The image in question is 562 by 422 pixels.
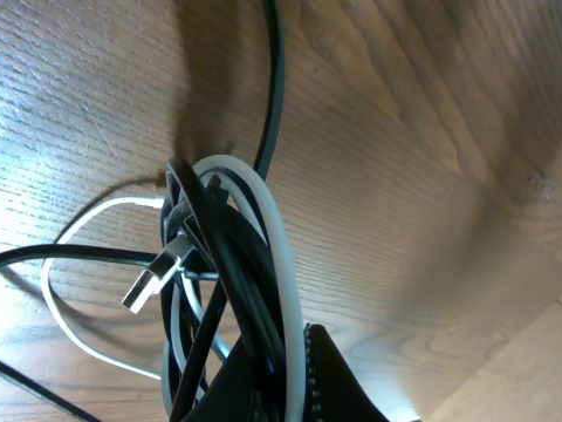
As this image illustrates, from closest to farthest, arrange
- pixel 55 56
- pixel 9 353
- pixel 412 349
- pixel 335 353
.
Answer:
pixel 335 353, pixel 55 56, pixel 9 353, pixel 412 349

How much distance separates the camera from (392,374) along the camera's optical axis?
555 mm

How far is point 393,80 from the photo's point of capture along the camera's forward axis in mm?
211

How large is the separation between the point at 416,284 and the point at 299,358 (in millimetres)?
351

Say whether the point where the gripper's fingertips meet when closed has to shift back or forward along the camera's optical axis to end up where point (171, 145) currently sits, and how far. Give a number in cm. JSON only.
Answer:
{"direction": "forward", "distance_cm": 8.0}

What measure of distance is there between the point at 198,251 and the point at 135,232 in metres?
0.084

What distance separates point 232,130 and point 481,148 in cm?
21.3

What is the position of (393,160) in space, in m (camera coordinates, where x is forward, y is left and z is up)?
(0.253, -0.076, 0.034)

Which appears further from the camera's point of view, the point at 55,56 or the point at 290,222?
the point at 290,222

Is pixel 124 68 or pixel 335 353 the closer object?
pixel 335 353

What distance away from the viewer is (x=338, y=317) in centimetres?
35.8

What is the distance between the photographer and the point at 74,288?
7.83 inches

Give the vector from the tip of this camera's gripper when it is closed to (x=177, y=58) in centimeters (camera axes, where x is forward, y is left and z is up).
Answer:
(5.8, 4.2, 9.5)

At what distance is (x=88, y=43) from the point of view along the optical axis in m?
0.136

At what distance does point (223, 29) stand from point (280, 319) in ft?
0.403

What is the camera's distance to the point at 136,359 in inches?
10.15

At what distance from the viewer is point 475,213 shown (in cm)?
35.9

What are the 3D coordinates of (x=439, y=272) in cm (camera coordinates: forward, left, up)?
(40.3, -17.0, -6.6)

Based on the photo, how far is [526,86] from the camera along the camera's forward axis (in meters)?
0.272

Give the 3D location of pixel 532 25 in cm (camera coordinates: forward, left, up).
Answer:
(23.6, -15.9, 11.8)

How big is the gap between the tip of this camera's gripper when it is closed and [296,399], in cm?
2.3

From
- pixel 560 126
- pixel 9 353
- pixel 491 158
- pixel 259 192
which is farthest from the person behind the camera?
pixel 560 126

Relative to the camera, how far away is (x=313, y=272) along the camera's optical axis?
11.49 inches

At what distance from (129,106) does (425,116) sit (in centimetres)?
17.8

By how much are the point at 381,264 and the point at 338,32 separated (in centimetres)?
21.2

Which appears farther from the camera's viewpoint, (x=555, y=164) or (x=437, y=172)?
(x=555, y=164)

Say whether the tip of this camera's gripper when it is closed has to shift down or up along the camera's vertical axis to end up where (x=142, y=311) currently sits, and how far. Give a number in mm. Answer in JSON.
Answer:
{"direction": "down", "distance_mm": 27}
